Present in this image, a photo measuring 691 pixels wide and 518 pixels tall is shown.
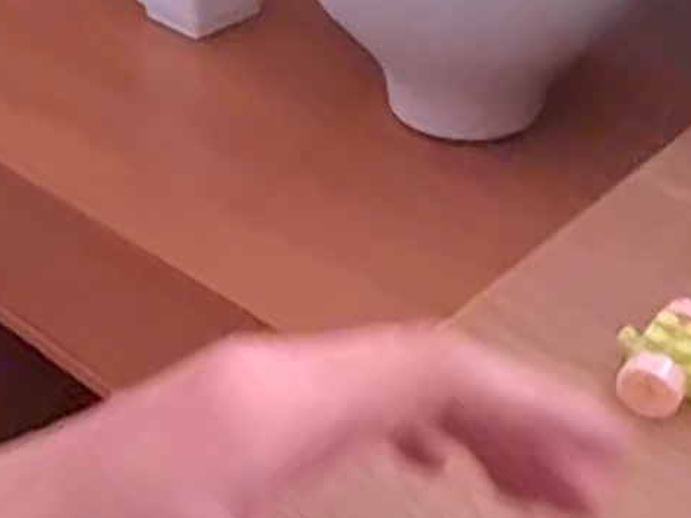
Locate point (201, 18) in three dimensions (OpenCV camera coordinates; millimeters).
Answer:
(-97, -162, 754)

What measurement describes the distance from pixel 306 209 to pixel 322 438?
0.482 meters

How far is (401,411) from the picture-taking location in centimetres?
23.3

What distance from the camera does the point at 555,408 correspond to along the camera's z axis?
245mm

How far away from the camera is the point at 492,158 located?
0.679 m

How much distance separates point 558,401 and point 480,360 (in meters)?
0.020

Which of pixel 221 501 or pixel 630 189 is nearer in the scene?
pixel 221 501

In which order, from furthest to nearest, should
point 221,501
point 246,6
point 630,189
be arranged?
point 246,6, point 630,189, point 221,501

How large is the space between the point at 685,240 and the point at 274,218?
0.302m

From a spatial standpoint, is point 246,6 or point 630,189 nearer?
point 630,189

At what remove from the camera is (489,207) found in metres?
0.688

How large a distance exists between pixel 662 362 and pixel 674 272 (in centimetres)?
11.1

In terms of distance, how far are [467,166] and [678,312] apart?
1.026ft

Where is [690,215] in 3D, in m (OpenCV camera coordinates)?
(0.144, -0.018, 0.478)

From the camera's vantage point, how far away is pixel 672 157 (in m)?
0.491

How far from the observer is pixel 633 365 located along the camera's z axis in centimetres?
36.6

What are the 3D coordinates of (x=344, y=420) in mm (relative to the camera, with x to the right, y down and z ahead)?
(0, 32, 230)

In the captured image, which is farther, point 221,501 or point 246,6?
point 246,6

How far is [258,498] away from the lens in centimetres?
22.6

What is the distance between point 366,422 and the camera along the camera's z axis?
232 mm

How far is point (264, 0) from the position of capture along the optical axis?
77.0 centimetres

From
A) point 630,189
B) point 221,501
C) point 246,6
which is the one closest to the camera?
point 221,501
